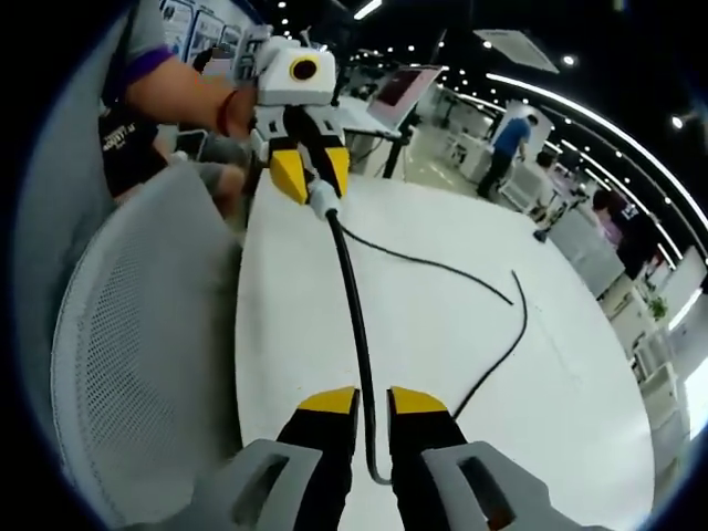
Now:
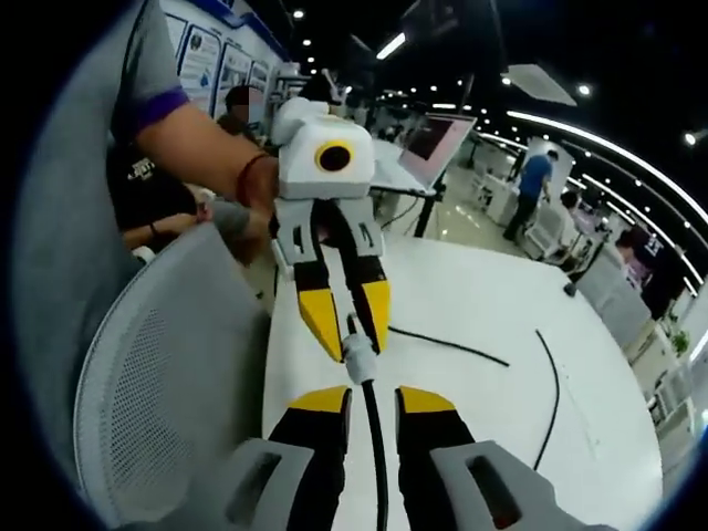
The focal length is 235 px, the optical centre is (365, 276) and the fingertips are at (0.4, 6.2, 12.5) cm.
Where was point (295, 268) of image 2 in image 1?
[270, 143]
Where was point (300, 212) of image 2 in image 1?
[274, 113]
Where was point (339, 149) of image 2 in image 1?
[308, 63]
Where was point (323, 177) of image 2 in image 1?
[294, 85]
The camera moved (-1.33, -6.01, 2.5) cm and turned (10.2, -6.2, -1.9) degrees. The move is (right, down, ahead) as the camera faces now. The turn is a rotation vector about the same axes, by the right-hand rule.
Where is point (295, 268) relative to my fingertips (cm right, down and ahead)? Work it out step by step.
Same point in image 1: (270, 143)
Lens distortion: too large to triangulate
Depth by eye ~ 16.2 cm
Right of the camera = (x - centre x) * depth / focal length = (295 - 365) * 16.2 / 235 = -4.8 cm
Down from the camera = (y - centre y) * depth / focal length = (268 - 276) * 16.2 / 235 = -0.6 cm
Offset = (right, down, depth) - fingertips = (-4.8, -0.6, 16.2) - (0.4, 6.2, 12.5) = (-5.2, -6.8, 3.7) cm
Between the fingers? no
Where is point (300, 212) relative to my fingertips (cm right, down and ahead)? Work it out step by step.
Same point in image 1: (274, 113)
Lens distortion: too large to triangulate
Depth by eye ~ 18.0 cm
Right of the camera ~ -5.2 cm
Down from the camera ~ -5.1 cm
Offset = (right, down, depth) - fingertips = (-5.2, -5.1, 18.0) - (0.4, 6.2, 12.5) = (-5.6, -11.3, 5.5) cm
Between the fingers? no
